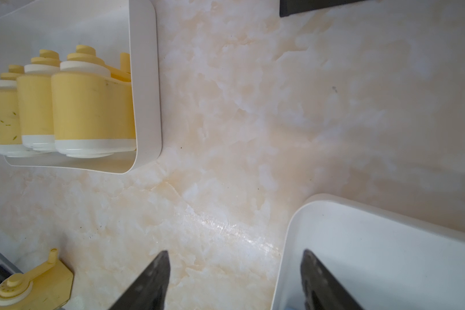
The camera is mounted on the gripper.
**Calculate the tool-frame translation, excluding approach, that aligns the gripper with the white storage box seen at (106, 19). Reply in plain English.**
Move 165 mm left and 122 mm up.

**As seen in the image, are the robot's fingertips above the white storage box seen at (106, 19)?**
No.

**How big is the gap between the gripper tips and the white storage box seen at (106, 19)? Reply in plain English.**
Around 303 mm, I'd say.

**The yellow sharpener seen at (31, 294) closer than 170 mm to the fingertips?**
No.

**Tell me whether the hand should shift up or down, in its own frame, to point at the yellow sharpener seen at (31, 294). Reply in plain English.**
Shift down.

